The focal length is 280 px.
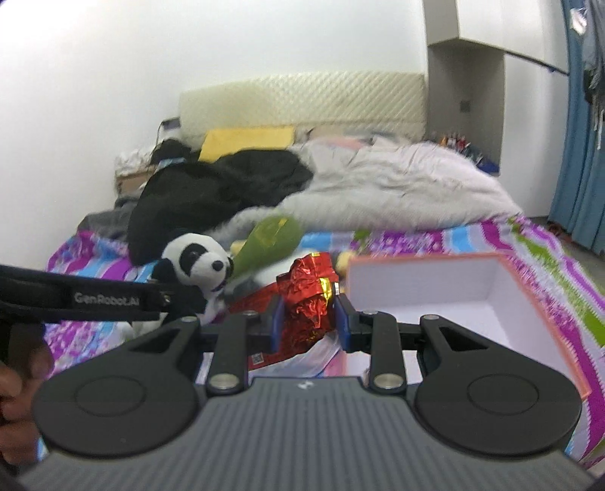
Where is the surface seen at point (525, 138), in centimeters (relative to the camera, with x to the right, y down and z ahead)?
(154.4, -66.7, 145.0)

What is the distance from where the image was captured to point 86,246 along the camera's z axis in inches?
30.18

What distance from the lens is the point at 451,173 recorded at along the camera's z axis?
1054mm

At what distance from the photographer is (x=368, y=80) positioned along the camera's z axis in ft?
5.693

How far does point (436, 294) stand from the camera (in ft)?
1.649

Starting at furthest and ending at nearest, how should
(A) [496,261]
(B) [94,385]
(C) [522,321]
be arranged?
(A) [496,261]
(C) [522,321]
(B) [94,385]

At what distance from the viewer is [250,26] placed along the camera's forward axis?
5.354 ft

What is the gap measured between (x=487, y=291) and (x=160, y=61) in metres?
2.456

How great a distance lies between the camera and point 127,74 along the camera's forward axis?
159.2 centimetres

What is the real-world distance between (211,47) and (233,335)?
2264 millimetres

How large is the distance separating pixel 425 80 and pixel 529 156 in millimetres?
959

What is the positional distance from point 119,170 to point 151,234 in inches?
56.35

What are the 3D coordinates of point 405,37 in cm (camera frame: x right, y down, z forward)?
(73.2, -145.3, 163.0)

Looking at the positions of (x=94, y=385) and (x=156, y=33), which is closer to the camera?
(x=94, y=385)

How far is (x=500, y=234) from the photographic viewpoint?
0.701 m

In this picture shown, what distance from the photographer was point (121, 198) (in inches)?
41.89

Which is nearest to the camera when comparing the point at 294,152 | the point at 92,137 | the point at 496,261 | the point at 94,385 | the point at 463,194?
the point at 94,385

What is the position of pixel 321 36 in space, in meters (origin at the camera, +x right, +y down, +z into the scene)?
(0.104, -1.418, 1.667)

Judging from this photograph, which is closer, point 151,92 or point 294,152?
point 294,152

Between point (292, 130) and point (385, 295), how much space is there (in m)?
1.572

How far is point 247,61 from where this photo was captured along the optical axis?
1.759 m

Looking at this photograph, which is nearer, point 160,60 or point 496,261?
point 496,261

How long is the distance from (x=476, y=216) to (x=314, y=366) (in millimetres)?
676
